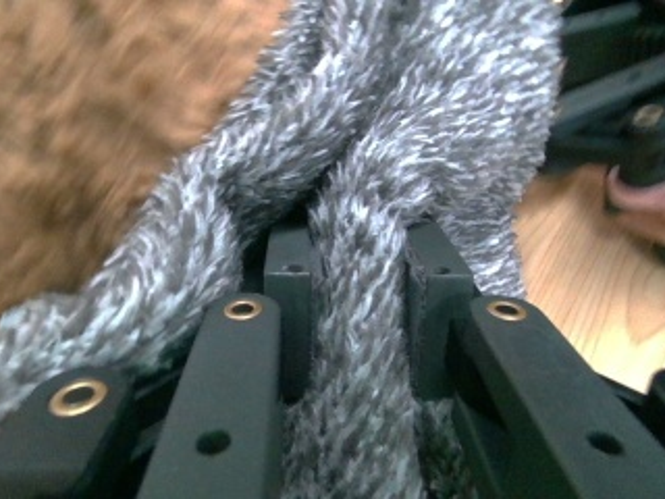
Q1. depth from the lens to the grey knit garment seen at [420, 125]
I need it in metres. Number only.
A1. 0.094

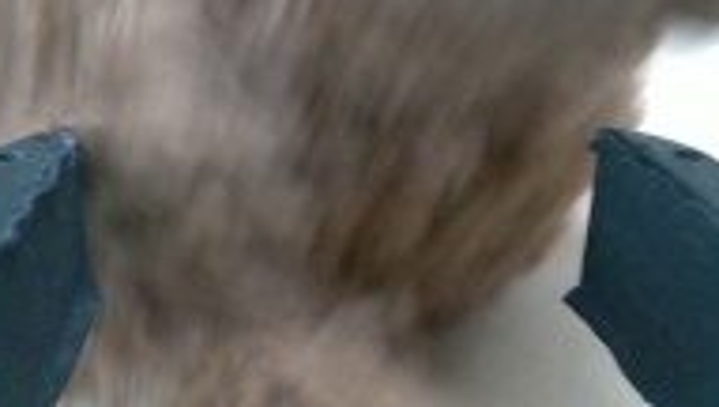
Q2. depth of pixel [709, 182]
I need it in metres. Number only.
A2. 0.091

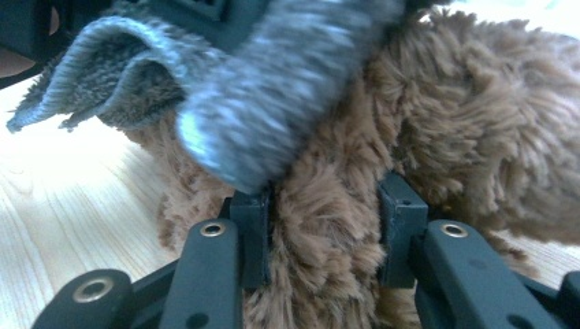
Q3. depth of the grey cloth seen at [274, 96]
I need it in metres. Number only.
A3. 0.083

